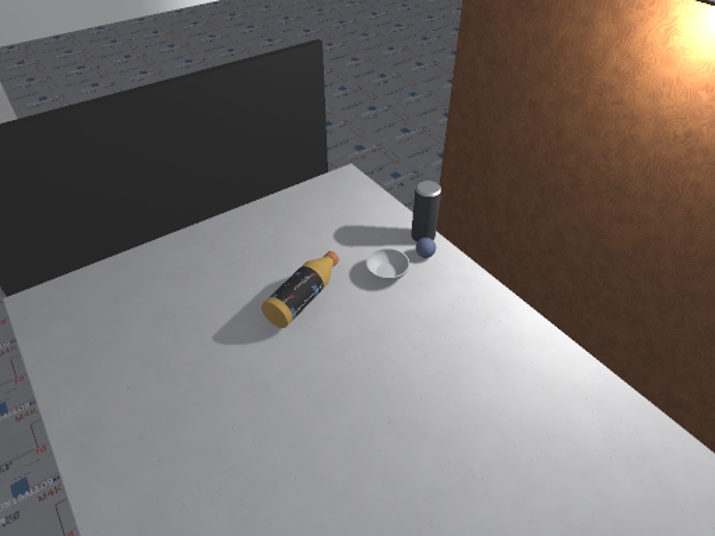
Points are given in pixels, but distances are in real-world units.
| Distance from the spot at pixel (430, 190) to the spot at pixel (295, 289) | 34.2 centimetres |
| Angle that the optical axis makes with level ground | 44 degrees |
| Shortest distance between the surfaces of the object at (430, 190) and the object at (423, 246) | 1.2 centimetres |
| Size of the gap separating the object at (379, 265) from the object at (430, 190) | 6.9 centimetres |
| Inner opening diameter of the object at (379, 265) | 8.3 centimetres |
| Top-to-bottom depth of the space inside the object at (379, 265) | 2.5 centimetres |
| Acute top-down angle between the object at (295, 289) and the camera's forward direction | 33 degrees |
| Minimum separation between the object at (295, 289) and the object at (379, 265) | 5.5 centimetres |
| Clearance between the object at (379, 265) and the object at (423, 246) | 3.2 centimetres |
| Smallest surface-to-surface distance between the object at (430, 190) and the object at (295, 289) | 18.4 centimetres |
